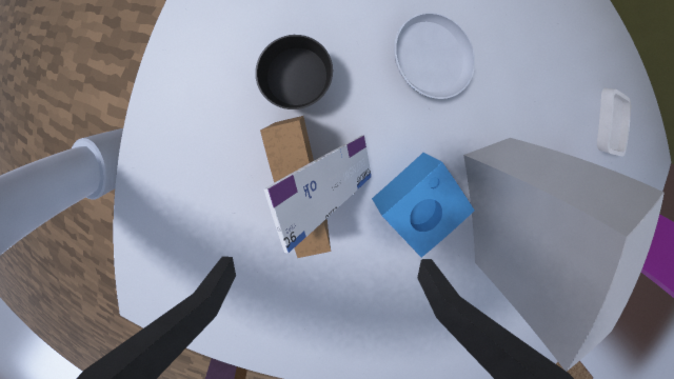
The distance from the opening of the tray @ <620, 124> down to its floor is 0.02 m.
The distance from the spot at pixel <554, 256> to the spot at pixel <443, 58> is 0.24 m.
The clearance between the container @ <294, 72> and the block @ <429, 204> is 0.13 m.
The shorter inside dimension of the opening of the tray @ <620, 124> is 0.10 m.
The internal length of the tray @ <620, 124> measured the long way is 0.11 m.
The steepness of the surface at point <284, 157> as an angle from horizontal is 0 degrees.
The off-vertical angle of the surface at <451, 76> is 90 degrees.
